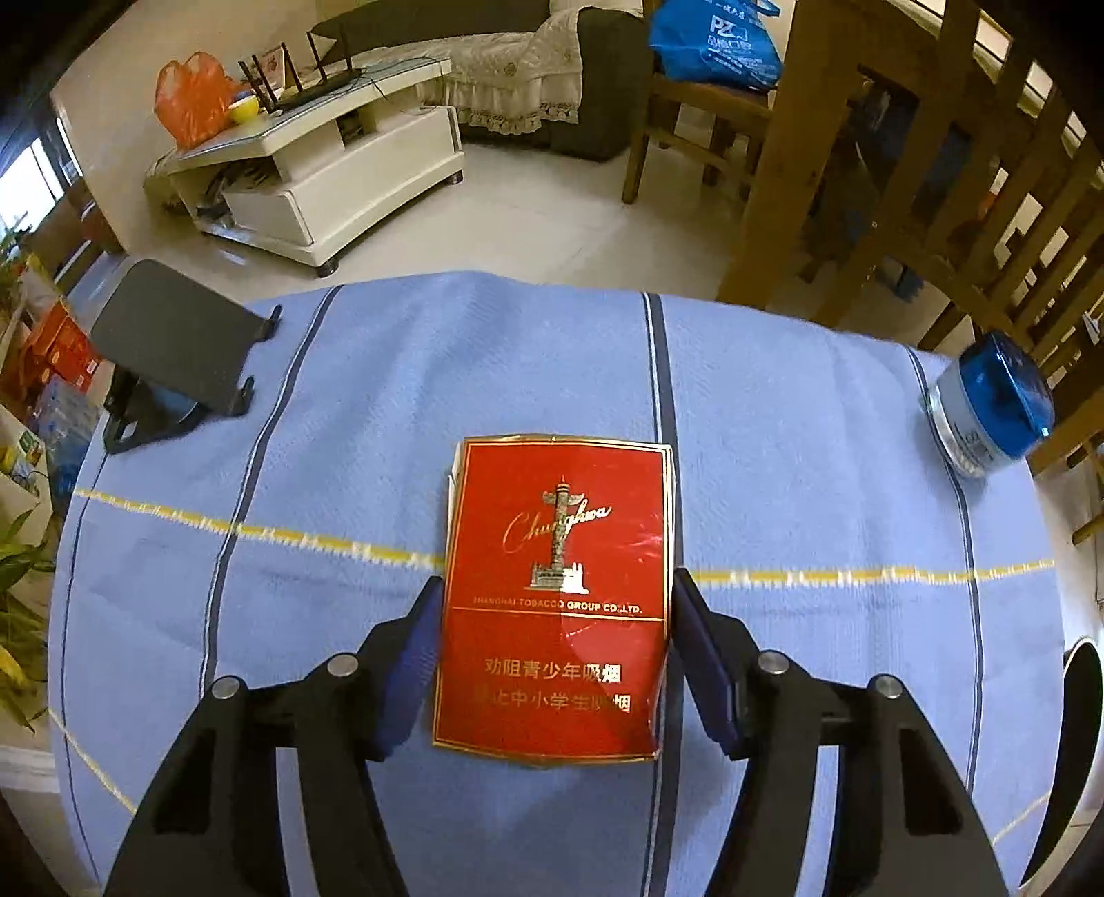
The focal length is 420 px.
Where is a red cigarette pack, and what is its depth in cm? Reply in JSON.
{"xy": [559, 594], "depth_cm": 10.7}
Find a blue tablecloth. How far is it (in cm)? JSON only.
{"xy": [794, 484], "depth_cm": 13.7}
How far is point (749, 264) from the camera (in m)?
0.596
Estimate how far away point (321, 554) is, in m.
0.130
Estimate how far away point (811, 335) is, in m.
0.165
